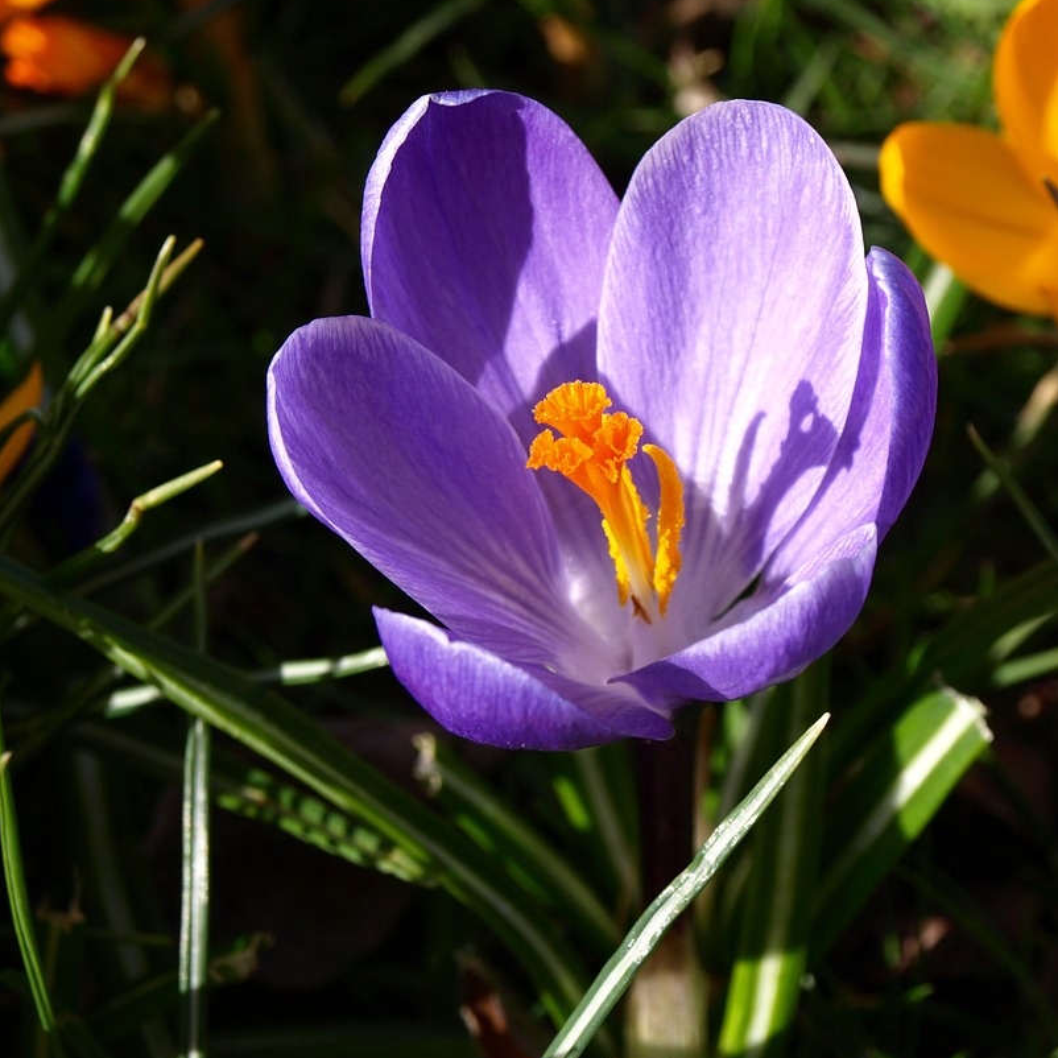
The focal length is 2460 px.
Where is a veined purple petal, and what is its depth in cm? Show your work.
Location: (739, 325)
Endpoints: (718, 608), (739, 102)
Span in pixels = √((739 − 718)² + (608 − 102)²) = 506 px
True span ≈ 3.9 cm
Depth = focal length × true span ÷ span in pixels = 2460 × 3.9 ÷ 506 = 19.0 cm
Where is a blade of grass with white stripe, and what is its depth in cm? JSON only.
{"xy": [281, 751], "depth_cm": 18.9}
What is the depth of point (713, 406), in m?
0.20
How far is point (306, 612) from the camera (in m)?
0.26
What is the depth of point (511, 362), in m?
0.20
